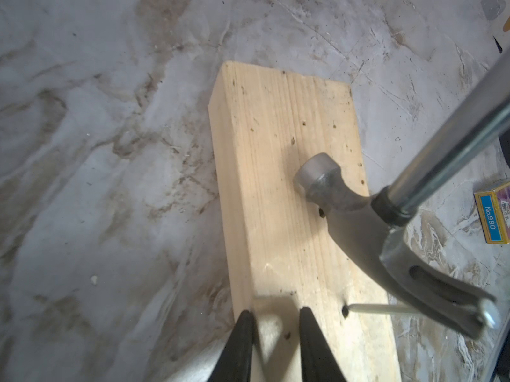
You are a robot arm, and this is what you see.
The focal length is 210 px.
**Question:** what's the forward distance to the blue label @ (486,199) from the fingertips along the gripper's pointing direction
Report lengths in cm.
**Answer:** 16.2 cm ahead.

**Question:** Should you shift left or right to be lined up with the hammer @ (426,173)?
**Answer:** right

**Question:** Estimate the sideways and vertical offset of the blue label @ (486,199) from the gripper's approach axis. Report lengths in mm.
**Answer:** Shift 248 mm to the right and 27 mm down.

